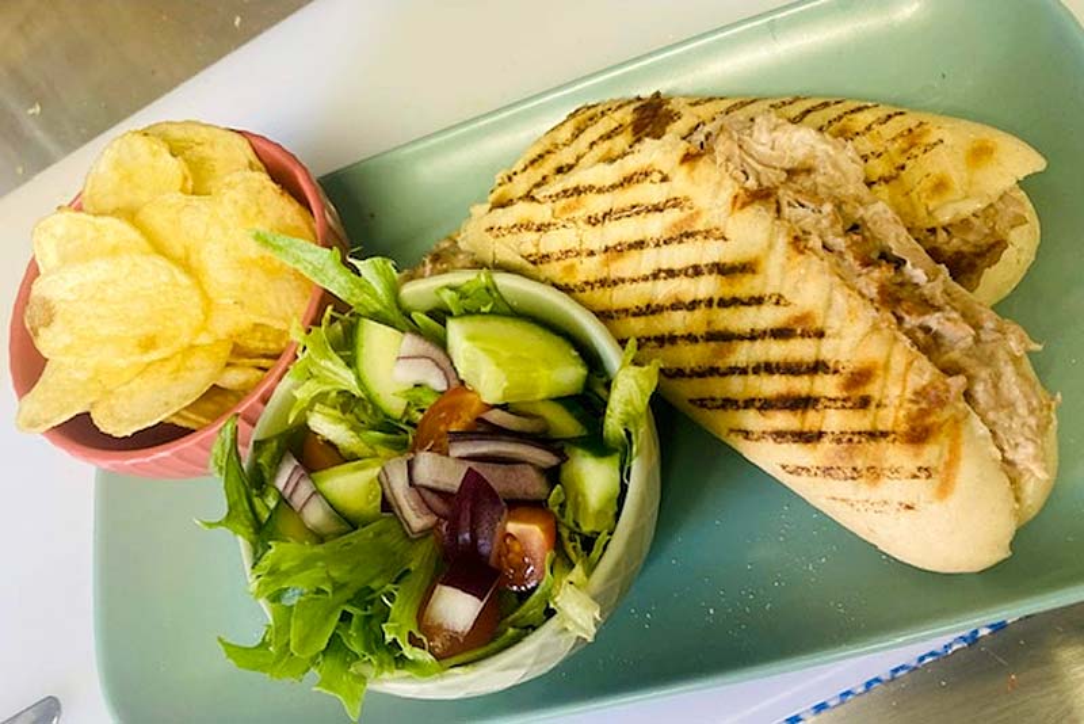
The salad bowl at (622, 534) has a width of 11 cm.
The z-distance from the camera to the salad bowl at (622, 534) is 46 cm.
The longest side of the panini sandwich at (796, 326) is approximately 16 cm.
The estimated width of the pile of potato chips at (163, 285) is 11 cm.
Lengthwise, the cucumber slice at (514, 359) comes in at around 4 cm.
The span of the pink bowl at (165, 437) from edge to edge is 11 cm.
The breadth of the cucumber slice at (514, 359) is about 2 cm.
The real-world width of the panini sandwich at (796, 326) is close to 7 cm.
